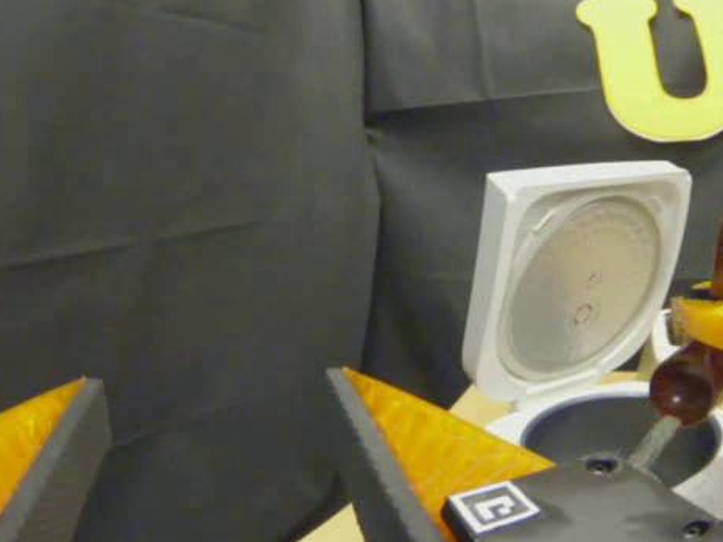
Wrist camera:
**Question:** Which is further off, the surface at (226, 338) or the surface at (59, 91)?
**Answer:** The surface at (226, 338).

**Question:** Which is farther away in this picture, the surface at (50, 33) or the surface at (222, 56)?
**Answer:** The surface at (222, 56).

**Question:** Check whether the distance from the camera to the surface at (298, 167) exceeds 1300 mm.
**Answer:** No.

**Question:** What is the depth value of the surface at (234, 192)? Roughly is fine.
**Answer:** 848 mm.

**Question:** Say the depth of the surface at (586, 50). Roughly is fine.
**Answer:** 879 mm.

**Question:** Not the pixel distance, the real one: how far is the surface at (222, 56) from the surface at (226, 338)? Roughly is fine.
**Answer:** 585 mm.

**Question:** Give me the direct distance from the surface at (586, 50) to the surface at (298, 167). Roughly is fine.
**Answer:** 682 mm.

